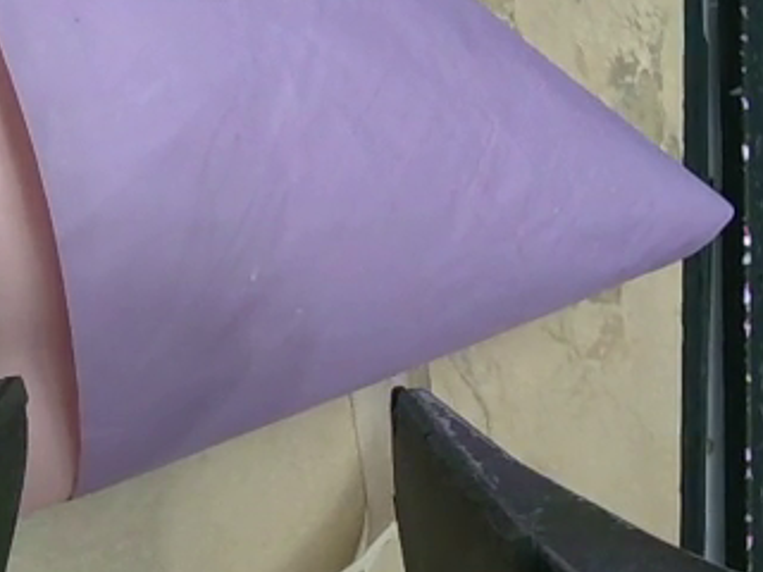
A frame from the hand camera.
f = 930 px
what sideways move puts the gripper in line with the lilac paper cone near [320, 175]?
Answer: About 2.0 centimetres to the right.
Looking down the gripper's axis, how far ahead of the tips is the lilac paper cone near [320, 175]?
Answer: The lilac paper cone near [320, 175]: 5.0 centimetres.
